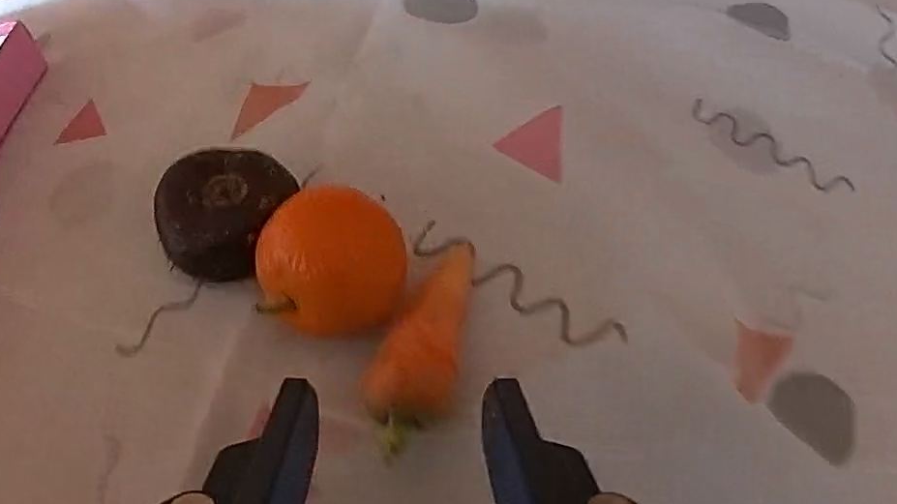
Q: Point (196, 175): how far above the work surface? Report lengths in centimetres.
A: Roughly 2.0 centimetres
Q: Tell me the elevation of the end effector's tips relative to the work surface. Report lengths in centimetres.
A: Roughly 1.5 centimetres
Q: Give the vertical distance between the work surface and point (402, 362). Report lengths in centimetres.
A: Roughly 1.6 centimetres
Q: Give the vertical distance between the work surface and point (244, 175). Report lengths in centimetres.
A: Roughly 1.9 centimetres
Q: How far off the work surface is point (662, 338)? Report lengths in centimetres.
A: Roughly 0.0 centimetres
